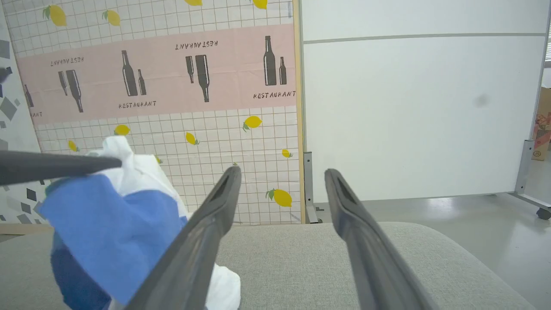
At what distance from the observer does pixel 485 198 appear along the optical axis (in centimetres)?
115.1

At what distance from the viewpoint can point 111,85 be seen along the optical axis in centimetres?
89.8

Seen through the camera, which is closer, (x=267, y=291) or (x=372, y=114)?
(x=267, y=291)

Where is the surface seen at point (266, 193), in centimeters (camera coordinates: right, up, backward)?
(-3.6, -18.2, -97.4)

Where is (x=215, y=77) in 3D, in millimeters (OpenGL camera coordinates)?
(-240, 315, -869)

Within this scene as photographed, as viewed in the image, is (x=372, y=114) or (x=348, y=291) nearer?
(x=348, y=291)

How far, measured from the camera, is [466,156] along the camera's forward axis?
1.048 meters

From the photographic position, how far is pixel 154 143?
95.3 centimetres

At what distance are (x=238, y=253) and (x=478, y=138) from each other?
4.216 ft

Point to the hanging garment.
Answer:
(111, 224)

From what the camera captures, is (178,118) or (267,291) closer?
(267,291)

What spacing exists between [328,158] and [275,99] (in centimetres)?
43.1

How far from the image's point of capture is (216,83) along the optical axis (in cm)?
87.5

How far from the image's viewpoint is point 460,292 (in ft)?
0.931

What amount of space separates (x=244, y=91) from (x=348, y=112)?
1.691 ft

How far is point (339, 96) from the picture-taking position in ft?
3.345

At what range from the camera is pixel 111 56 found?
2.838 feet

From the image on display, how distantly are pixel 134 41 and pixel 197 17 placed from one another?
11.08 inches
